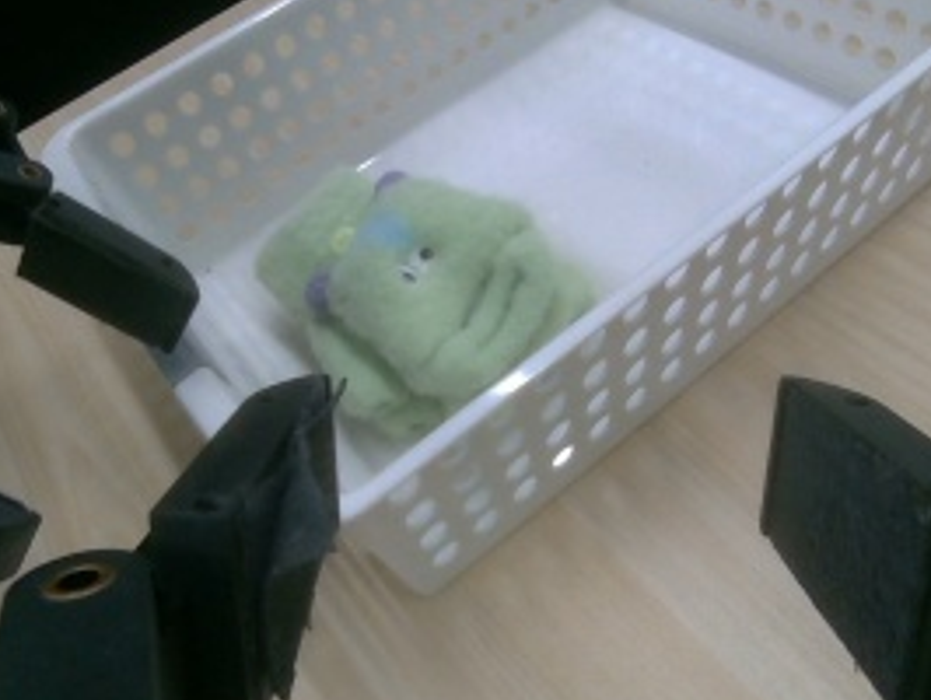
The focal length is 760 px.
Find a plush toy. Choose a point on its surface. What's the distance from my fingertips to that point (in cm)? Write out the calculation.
Where the fingertips would meet: pixel (541, 432), depth ≈ 11.2 cm
Plush toy: pixel (418, 278), depth ≈ 24.4 cm
Ahead = object depth − fingertip depth = 24.4 − 11.2 = 13.2 cm
Right of the fingertips ≈ -2.9 cm
Down from the fingertips ≈ -4.0 cm
Straight-line distance = √(ahead² + right² + down²) = √(13.2² + (-2.9)² + (-4.0)²) = 14.1 cm
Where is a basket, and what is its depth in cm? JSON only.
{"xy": [712, 103], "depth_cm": 32.9}
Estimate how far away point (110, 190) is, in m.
0.292
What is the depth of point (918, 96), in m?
0.225
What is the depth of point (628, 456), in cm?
24.8
